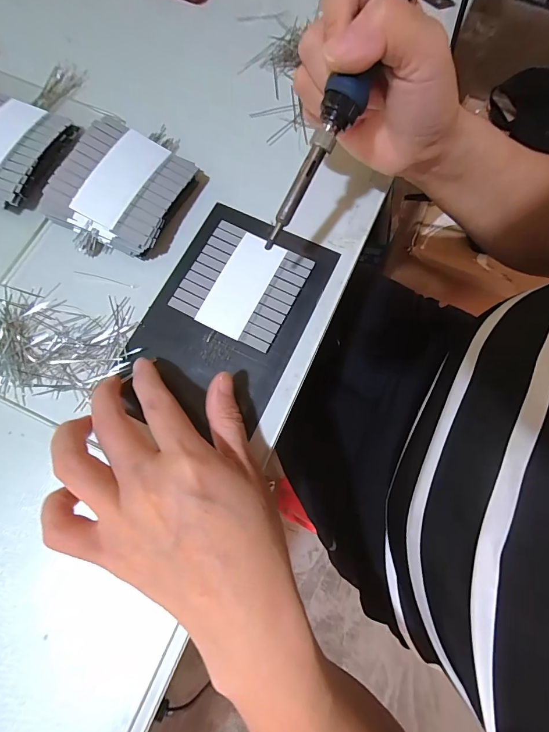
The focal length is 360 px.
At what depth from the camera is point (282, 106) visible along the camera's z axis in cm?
29.9

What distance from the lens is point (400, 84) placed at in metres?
0.18

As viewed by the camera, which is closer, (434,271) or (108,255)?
(108,255)

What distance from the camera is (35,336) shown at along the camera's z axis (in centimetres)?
24.9

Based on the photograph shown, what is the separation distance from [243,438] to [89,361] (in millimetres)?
123

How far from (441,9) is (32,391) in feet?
1.59

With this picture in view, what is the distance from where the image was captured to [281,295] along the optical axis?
0.26 metres

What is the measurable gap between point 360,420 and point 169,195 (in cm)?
33.1

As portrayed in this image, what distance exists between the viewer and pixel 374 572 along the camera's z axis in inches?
14.70

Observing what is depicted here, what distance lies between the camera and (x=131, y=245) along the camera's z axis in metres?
0.25

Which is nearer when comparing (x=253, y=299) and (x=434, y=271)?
(x=253, y=299)

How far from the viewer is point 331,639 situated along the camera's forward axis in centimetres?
85.0

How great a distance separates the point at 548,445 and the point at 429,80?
0.639ft

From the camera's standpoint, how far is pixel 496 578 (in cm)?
17.4

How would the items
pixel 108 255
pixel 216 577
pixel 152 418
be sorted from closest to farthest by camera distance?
pixel 216 577, pixel 152 418, pixel 108 255

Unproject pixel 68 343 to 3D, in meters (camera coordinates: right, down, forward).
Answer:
(-0.142, -0.015, 0.248)

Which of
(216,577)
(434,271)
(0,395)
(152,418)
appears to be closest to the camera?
(216,577)

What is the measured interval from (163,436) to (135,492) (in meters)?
0.03

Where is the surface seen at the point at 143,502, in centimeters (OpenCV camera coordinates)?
(-6.2, 6.5, 17.1)

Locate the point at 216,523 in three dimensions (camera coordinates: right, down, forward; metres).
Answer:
(-0.027, 0.074, 0.169)

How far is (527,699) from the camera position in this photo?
15.0 cm

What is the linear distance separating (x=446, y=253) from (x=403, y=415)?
270 millimetres

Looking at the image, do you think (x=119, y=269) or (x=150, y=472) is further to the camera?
(x=119, y=269)
